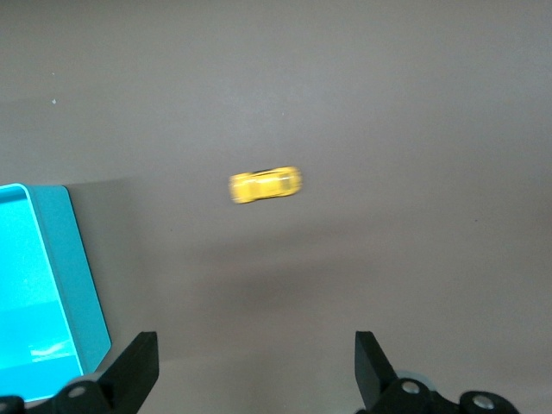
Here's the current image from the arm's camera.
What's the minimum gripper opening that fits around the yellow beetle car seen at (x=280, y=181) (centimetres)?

4.6 centimetres.

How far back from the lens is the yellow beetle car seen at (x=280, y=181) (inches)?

21.9 inches.

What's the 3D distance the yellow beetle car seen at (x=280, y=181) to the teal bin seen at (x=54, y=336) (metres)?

0.491 metres.

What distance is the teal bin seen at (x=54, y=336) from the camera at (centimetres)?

59.5 centimetres.

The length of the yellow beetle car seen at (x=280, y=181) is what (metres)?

0.121 metres.

